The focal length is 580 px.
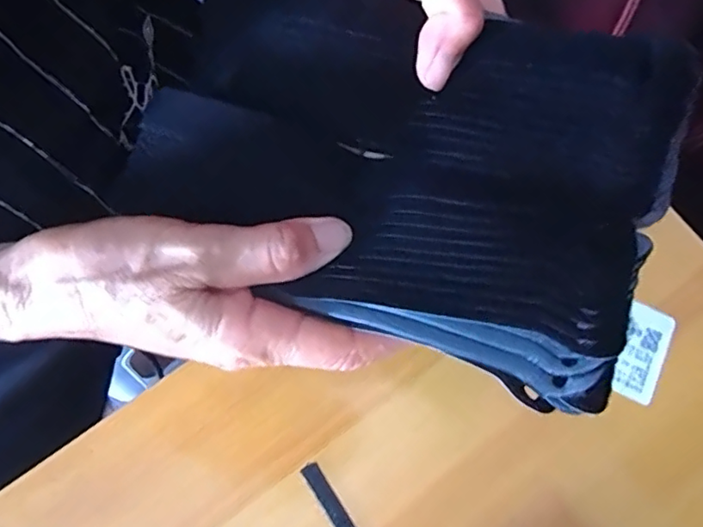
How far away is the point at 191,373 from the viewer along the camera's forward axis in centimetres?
29.1

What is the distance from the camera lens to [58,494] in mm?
282

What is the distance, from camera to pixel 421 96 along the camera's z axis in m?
0.237

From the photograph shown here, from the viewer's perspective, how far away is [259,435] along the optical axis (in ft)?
0.947

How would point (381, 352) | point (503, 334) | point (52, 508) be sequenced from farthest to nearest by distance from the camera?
point (52, 508), point (381, 352), point (503, 334)

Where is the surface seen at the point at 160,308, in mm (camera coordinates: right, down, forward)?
(-66, 15, 200)

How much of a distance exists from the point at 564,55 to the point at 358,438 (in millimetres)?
200

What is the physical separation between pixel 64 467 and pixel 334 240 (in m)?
0.181

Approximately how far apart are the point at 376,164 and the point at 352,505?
6.49 inches

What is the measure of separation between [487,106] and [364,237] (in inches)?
2.88

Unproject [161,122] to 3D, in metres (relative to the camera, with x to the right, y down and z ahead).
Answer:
(-0.077, -0.057, 0.232)

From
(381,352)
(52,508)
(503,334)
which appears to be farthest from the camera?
(52,508)

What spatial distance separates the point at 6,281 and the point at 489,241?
172 millimetres

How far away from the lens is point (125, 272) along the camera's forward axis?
198 millimetres

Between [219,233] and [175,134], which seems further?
[175,134]

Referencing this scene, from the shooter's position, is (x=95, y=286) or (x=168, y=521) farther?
(x=168, y=521)

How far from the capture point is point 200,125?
233 millimetres

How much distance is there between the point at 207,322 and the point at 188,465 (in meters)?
0.117

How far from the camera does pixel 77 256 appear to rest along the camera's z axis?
0.199 metres

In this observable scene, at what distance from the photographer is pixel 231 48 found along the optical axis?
9.85 inches

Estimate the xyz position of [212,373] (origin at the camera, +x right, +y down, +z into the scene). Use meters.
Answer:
(-0.070, 0.055, 0.294)

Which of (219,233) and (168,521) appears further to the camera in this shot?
(168,521)

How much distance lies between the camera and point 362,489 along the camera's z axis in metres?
0.287
